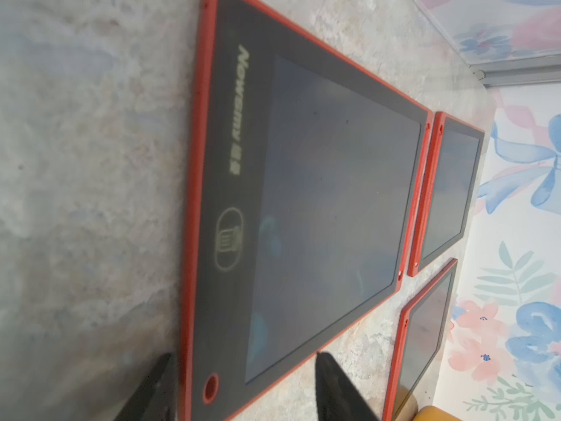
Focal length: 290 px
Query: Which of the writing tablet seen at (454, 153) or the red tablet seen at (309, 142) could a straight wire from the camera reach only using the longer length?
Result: The writing tablet.
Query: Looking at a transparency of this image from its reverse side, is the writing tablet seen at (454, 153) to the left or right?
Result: Left.
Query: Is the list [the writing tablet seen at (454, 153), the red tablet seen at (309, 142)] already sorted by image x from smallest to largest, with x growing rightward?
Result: No.
